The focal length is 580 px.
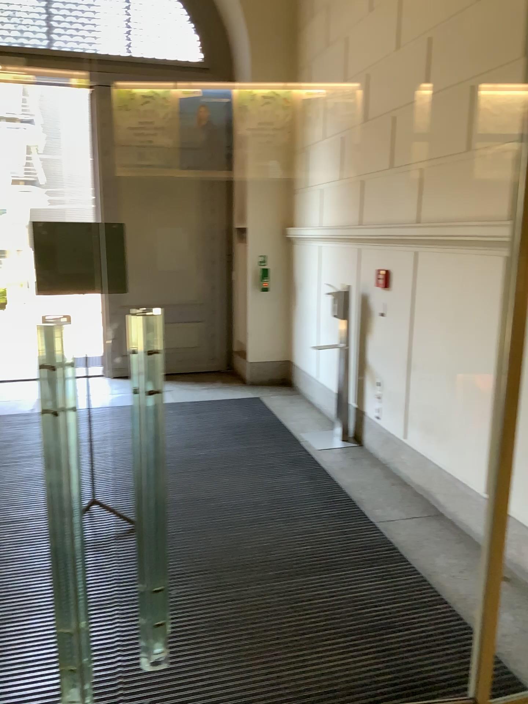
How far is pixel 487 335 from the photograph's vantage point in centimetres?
318

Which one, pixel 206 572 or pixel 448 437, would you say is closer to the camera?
pixel 206 572

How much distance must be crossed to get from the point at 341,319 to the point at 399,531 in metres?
1.95

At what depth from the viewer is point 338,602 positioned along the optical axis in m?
2.84

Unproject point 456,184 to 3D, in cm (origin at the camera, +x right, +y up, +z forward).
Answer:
(111, 92, 336)

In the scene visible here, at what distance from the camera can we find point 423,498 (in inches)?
152

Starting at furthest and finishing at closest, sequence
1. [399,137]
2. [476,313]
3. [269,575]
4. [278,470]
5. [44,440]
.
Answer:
1. [278,470]
2. [399,137]
3. [476,313]
4. [269,575]
5. [44,440]

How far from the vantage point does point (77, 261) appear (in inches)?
129

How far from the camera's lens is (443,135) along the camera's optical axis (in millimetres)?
3490

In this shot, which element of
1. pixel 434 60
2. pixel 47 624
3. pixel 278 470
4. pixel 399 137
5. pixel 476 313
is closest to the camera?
pixel 47 624

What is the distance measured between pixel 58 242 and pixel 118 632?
2023 mm

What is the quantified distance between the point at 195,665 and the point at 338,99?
14.1 ft

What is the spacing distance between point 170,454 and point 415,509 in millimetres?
1940

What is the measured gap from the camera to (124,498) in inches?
152

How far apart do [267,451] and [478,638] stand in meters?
2.93

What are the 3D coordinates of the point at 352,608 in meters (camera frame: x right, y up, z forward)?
(0.43, -1.26, 2.80)

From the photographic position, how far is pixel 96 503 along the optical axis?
3.78 meters

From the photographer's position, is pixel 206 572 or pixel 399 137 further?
pixel 399 137

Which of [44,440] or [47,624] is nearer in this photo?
[44,440]

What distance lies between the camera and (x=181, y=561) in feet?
10.4

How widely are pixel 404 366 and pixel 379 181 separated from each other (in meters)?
1.35

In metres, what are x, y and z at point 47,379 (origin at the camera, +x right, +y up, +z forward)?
(-0.58, -0.09, 1.57)

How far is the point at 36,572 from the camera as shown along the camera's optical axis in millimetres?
3055
